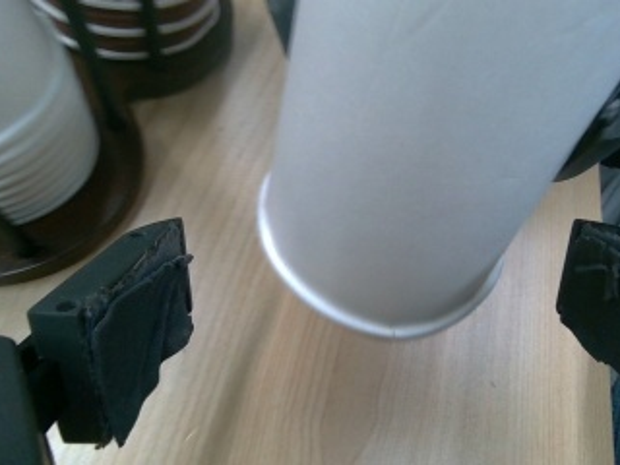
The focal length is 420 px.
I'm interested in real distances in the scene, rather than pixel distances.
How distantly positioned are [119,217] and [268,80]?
109 millimetres

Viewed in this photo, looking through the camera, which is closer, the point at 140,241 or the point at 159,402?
the point at 140,241

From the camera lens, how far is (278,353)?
0.568 ft

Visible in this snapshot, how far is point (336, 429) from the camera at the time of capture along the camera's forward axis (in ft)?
0.542

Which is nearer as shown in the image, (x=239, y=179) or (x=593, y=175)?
(x=239, y=179)

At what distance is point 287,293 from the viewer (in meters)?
0.184

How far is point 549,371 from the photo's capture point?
0.192 metres

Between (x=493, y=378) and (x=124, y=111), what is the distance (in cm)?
20.4

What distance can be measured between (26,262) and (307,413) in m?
0.121

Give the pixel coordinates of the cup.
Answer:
(425,154)

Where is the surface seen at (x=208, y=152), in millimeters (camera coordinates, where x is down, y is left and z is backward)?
(-39, 49, -205)

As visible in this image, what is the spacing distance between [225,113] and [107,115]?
0.186ft

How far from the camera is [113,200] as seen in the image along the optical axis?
17.6cm

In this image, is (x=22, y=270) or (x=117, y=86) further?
(x=117, y=86)

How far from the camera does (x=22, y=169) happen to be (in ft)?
0.463

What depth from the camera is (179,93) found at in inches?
8.48

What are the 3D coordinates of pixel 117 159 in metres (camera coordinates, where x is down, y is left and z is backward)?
(-0.031, 0.082, -0.183)

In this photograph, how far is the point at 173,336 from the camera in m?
0.087
